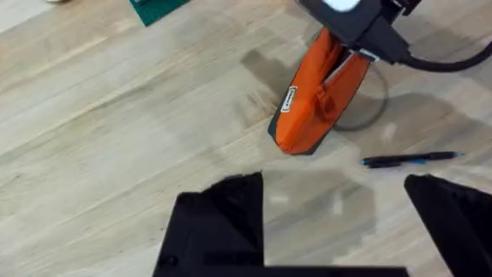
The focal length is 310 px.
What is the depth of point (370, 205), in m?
0.451
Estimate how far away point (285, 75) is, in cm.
47.5
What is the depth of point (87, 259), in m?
0.456
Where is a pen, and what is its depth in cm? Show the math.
Pixel: (411, 159)
Edges: (362, 163), (459, 155)
Size in the image = sqrt((459 - 362)^2 + (163 - 155)^2) = 97 px
Actual size ≈ 14.1 cm
Distance = focal length * actual size / size in the image = 310 * 14.1 / 97 = 45.1 cm
